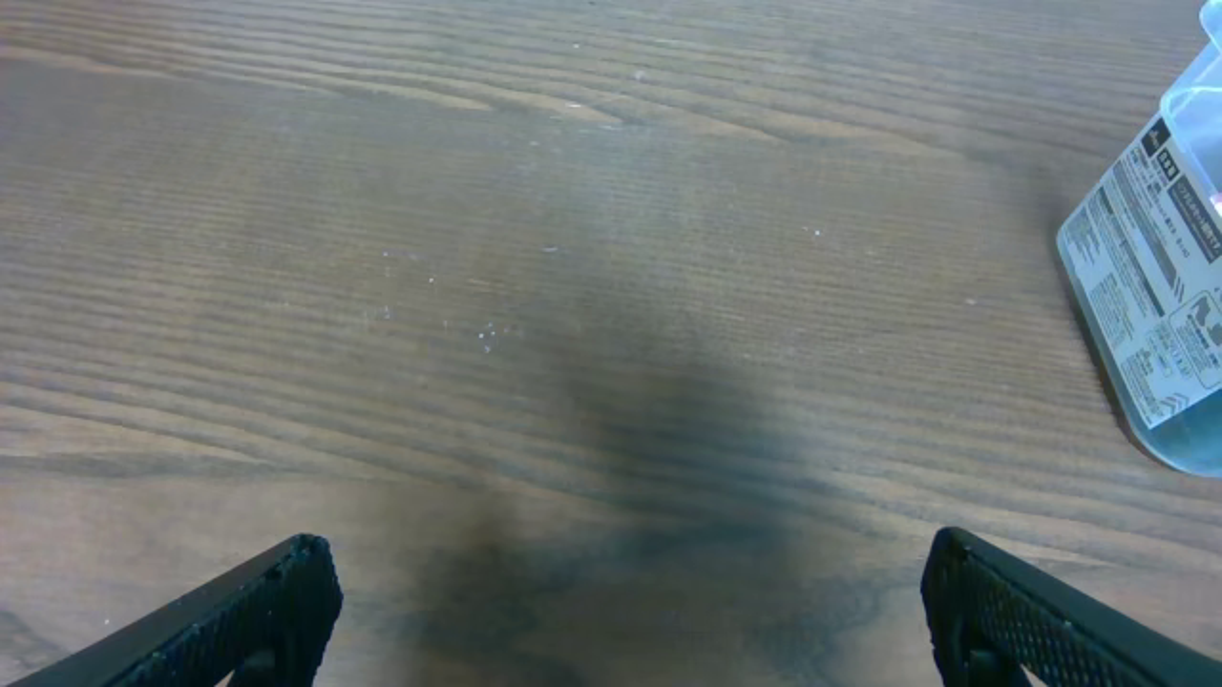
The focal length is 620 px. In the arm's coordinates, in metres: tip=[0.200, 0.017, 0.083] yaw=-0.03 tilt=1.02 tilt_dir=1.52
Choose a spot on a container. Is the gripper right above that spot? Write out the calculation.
Container: at (1138, 237)
Where the gripper would land: (597, 643)
Gap right in the picture ≈ 0.180 m
Gap up in the picture ≈ 0.121 m
Picture right, in the arm's axes = (cos(yaw), sin(yaw)) = (cos(-0.03), sin(-0.03)) = (1.000, -0.030)
Picture up, in the arm's axes = (-sin(yaw), cos(yaw)) = (0.030, 1.000)
Move = gap right · picture right + gap up · picture up = 0.180 · (1.000, -0.030) + 0.121 · (0.030, 1.000) = (0.184, 0.116) m
Target = tip + move = (0.200, 0.017) + (0.184, 0.116) = (0.384, 0.133) m
Length of the move = √(0.184² + 0.116²) = 0.218 m
Lined up (within 0.02 m)? 0.218 ≥ 0.02, so no
